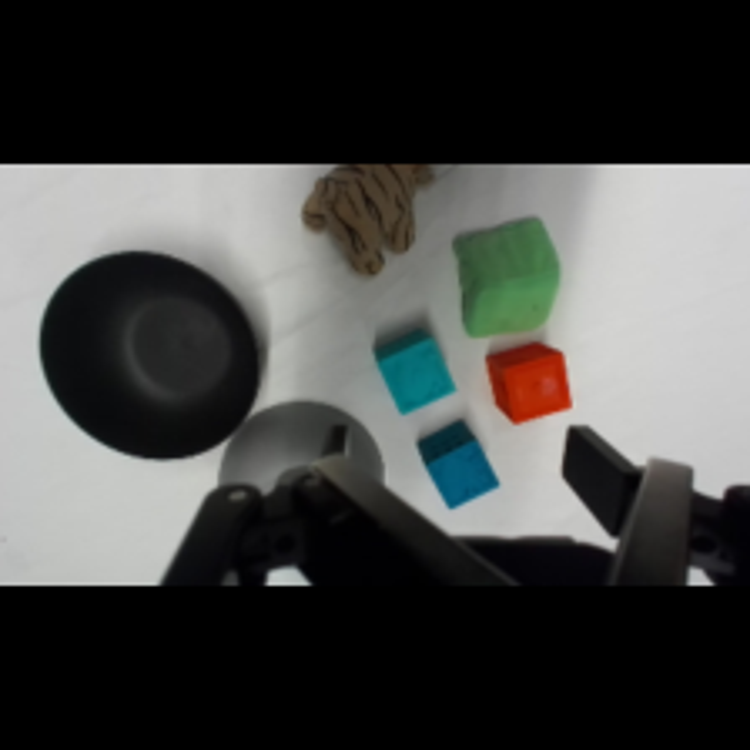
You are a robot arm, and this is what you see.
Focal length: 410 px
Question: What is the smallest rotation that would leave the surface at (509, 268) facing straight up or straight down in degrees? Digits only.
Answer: 35

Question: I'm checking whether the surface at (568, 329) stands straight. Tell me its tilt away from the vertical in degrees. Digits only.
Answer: 90

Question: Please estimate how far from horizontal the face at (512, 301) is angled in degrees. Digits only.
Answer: 32

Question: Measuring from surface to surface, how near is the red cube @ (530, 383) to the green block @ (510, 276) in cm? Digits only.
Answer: 1.7

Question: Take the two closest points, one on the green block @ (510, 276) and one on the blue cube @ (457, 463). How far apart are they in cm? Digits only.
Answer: 9.1

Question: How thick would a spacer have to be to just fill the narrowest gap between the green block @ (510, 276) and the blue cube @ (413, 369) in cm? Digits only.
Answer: 3.7

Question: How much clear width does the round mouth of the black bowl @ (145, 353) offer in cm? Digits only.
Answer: 16.6

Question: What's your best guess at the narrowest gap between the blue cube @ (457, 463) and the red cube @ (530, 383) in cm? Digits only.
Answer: 3.4

